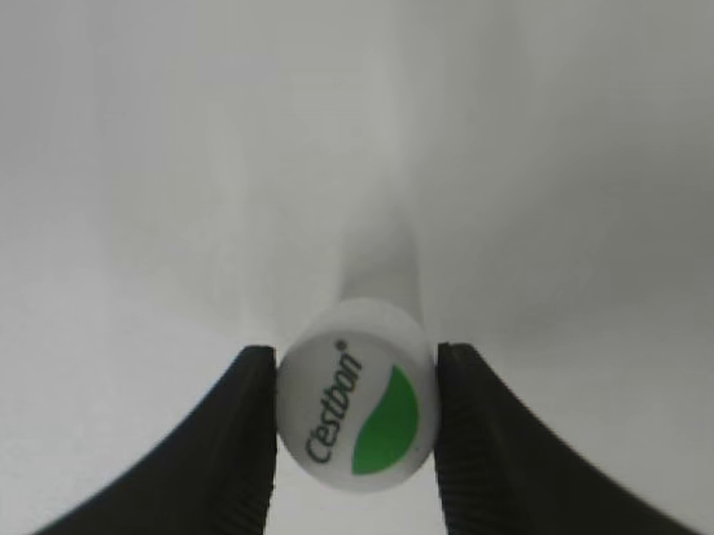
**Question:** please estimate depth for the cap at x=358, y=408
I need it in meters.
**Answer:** Approximately 0.109 meters.

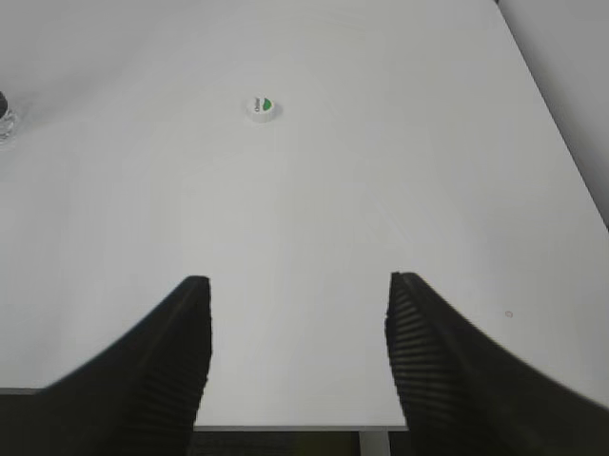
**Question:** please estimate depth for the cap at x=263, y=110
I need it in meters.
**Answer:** Approximately 0.504 meters.

